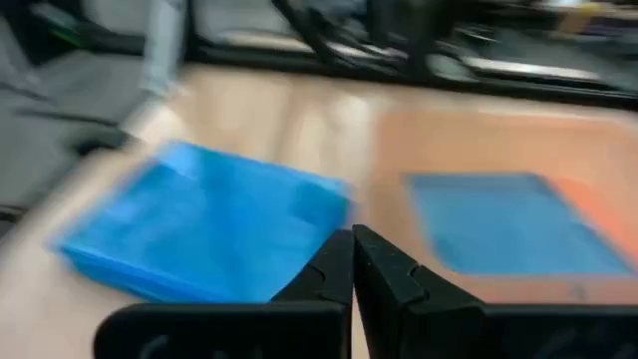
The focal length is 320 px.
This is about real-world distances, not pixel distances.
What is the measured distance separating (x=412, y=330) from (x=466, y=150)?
1.058 ft

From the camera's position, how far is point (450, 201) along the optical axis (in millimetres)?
316

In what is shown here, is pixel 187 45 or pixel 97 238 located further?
pixel 187 45

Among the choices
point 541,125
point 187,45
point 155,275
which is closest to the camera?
point 155,275

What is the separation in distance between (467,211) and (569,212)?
106 mm

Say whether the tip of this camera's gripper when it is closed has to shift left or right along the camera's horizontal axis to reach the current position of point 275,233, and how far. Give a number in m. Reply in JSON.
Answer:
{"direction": "left", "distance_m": 0.042}

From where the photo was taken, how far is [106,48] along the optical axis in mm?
528

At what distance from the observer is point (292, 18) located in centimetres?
46.7

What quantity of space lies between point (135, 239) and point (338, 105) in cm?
32.4

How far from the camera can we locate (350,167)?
13.73 inches

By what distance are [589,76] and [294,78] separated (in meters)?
0.522

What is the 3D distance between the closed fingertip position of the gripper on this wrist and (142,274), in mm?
154

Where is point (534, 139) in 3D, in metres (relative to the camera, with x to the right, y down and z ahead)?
(0.220, -0.043, 0.330)

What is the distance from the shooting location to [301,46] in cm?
55.0

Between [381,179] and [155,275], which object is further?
[381,179]

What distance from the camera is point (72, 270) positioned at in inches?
8.87

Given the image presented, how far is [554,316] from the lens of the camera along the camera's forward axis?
0.036 metres

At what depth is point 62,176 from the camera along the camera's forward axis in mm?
304

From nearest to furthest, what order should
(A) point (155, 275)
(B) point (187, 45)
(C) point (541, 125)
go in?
1. (A) point (155, 275)
2. (C) point (541, 125)
3. (B) point (187, 45)

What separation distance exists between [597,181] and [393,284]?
1.310ft

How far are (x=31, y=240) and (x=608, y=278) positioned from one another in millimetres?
448

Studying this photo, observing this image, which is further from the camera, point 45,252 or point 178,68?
point 178,68

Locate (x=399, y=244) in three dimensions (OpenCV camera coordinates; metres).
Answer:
(0.065, 0.053, 0.268)

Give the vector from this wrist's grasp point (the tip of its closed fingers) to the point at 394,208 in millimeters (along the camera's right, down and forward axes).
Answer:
(58, 8, 193)

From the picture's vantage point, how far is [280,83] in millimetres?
507

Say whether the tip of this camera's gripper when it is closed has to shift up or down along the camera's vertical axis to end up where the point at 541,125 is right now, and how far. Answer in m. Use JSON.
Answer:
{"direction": "up", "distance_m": 0.075}

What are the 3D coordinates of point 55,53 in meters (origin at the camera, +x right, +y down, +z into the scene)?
(-0.429, -0.206, 0.520)
